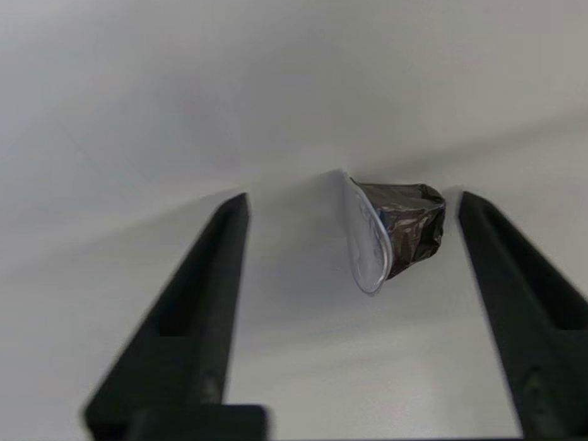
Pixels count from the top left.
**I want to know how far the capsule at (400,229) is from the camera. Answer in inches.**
The depth is 4.3 inches.

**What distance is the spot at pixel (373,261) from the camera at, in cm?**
That's 11.2 centimetres.

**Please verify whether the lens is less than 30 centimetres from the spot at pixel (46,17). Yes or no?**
Yes.

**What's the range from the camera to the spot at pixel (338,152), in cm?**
11.9 centimetres.

